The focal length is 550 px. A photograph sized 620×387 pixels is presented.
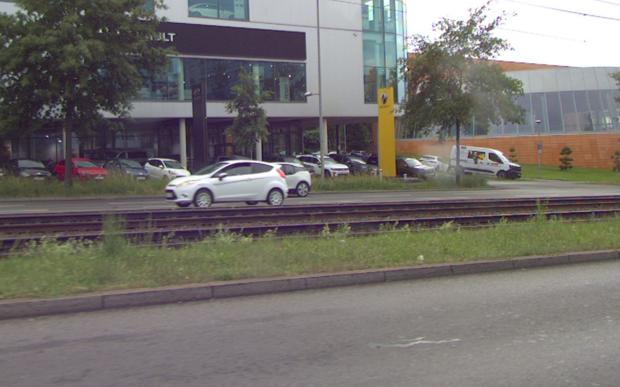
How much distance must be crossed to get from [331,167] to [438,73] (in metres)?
9.25

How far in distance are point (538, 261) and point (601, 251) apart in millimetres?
1499

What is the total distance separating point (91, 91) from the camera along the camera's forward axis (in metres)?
22.2

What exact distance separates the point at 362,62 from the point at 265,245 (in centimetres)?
3998

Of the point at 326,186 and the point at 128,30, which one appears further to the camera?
the point at 326,186

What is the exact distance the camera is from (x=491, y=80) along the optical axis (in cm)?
3430

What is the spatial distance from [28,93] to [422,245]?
21668 millimetres

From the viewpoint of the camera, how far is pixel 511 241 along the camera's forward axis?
355 inches

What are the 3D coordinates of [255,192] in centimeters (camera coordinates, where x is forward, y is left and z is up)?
(1712, 170, 4)

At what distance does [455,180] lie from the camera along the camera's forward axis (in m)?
36.5

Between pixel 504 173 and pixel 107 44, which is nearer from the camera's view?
pixel 107 44

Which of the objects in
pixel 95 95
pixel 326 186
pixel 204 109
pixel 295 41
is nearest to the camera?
pixel 95 95

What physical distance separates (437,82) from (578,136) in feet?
124

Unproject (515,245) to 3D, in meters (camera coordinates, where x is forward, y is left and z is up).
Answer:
(8.69, -2.92, -0.70)

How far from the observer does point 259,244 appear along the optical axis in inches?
300

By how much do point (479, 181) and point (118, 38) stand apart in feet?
79.2

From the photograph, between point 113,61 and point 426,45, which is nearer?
point 113,61

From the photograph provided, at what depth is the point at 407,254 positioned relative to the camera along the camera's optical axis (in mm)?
7740

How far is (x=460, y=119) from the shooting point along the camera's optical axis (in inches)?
1536

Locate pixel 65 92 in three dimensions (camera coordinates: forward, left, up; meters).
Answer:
(20.61, 9.68, 3.81)

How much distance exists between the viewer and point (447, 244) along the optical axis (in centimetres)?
845

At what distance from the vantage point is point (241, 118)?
1110 inches

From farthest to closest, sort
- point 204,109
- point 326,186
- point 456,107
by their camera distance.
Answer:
point 204,109 > point 456,107 > point 326,186
